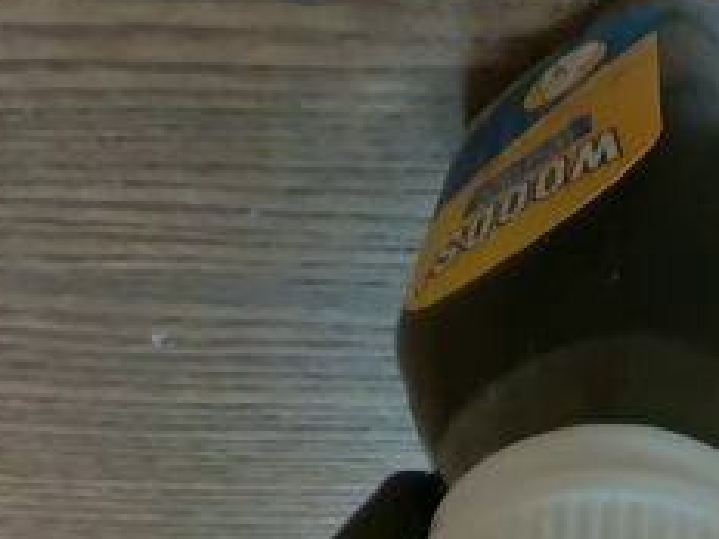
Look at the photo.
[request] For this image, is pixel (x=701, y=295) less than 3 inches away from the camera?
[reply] no
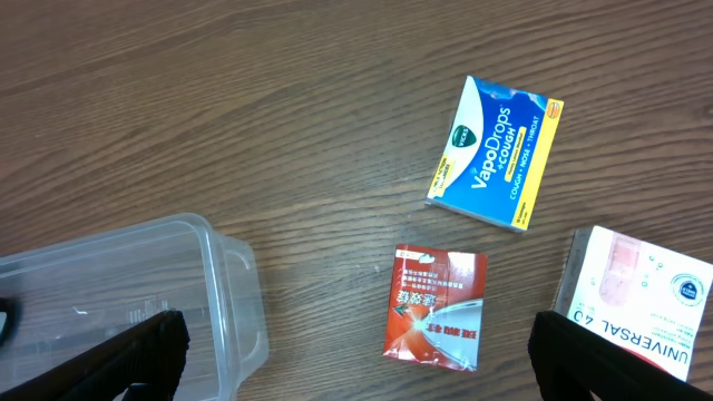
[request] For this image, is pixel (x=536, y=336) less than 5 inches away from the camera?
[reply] yes
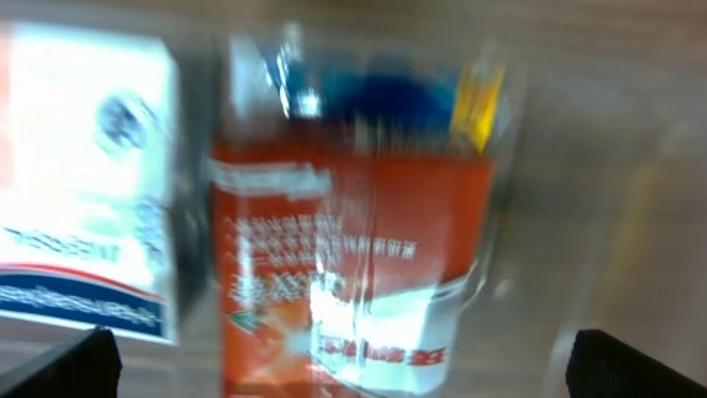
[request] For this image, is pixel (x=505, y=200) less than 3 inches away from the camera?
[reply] no
